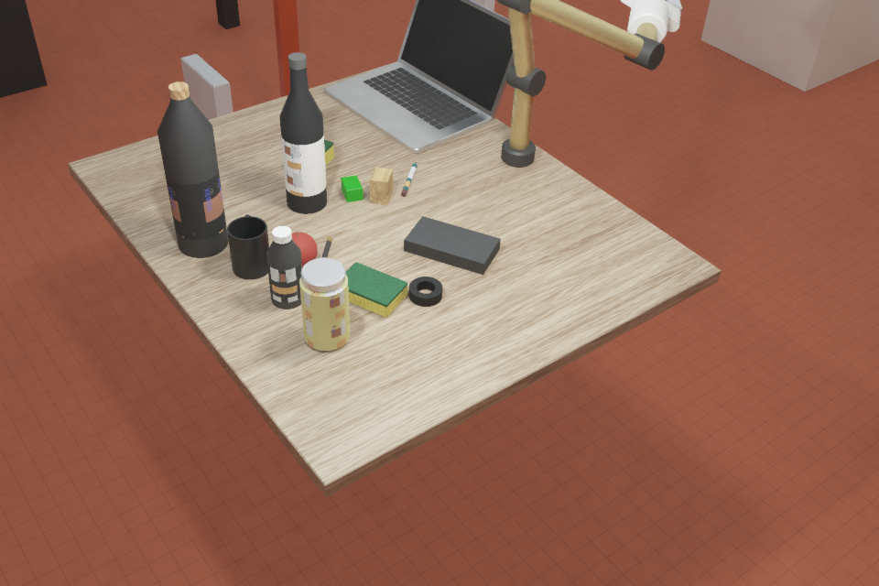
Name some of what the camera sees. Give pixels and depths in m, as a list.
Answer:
- laptop (436,76): 2.132 m

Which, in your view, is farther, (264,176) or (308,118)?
(264,176)

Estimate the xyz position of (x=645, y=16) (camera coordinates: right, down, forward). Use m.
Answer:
(0.393, -0.527, 1.793)

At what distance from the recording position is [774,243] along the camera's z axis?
314.9 cm

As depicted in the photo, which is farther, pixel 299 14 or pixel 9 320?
pixel 299 14

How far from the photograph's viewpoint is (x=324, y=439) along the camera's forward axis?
53.22 inches

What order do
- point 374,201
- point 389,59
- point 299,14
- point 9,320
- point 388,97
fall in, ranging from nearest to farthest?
point 374,201 < point 388,97 < point 9,320 < point 389,59 < point 299,14

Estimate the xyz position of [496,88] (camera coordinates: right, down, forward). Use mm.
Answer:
(122, -438, 2016)

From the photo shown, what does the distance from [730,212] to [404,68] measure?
1558 millimetres

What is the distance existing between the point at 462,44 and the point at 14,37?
2.293 m

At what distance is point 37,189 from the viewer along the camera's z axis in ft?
10.596

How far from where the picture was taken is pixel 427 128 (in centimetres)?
198.7

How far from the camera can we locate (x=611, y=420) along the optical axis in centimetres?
252.3

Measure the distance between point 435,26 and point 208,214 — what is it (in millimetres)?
796

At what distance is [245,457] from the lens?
7.822 ft

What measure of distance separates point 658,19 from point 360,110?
648 mm

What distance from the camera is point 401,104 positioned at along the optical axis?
2.057 metres

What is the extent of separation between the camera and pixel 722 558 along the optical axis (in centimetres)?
221.0
